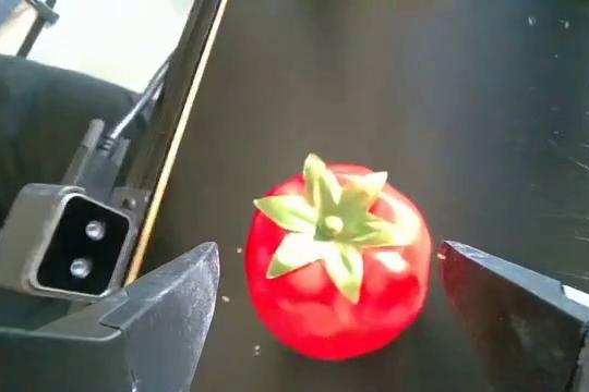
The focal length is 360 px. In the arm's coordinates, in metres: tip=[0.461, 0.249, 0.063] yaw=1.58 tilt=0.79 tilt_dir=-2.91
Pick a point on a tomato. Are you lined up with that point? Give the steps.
Tomato: pixel (340, 261)
Going straight down, the gripper lands at: (336, 256)
Offset right in the picture ≈ 0.002 m
Offset up in the picture ≈ -0.002 m
Picture right, in the arm's axes = (cos(yaw), sin(yaw)) = (cos(1.58), sin(1.58)) = (-0.009, 1.000)
Picture up, in the arm's axes = (-sin(yaw), cos(yaw)) = (-1.000, -0.009)
Move = offset right × picture right + offset up × picture up = 0.002 × (-0.009, 1.000) + (-0.002) × (-1.000, -0.009) = (0.002, 0.002) m
New position = tip + move = (0.461, 0.249) + (0.002, 0.002) = (0.463, 0.251) m
Distance to move = √(0.002² + 0.002²) = 0.003 m
Lined up (within 0.02 m)? 0.003 < 0.02, so yes
